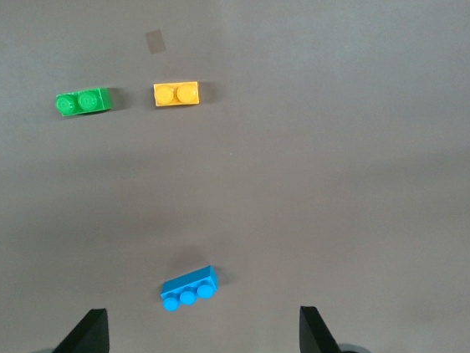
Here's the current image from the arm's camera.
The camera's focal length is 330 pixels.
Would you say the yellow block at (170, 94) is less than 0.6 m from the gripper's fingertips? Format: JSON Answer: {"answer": true}
